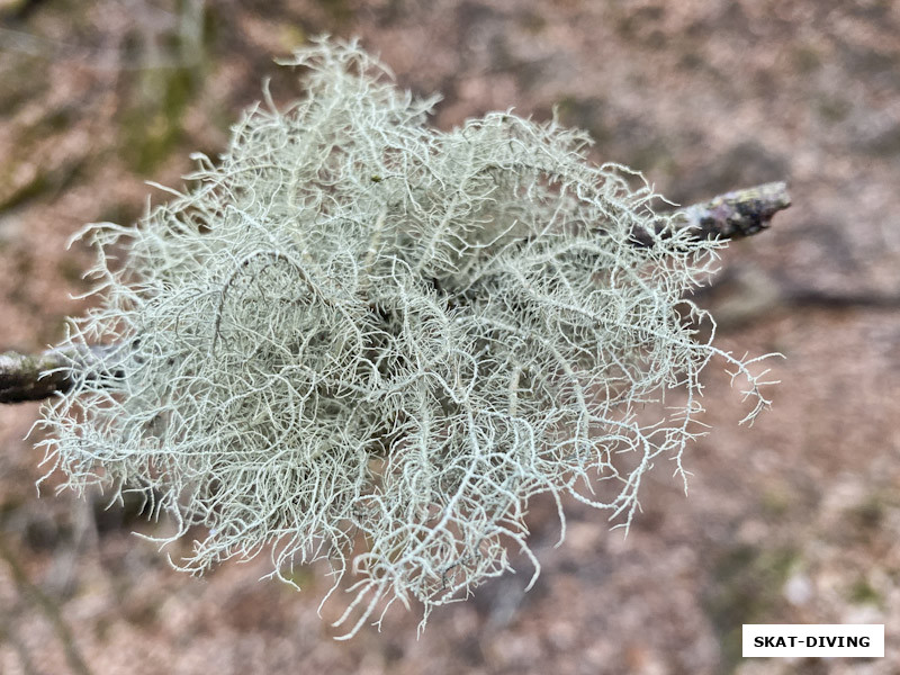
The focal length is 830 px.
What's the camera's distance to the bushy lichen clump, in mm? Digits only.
117
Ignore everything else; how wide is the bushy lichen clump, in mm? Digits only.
90
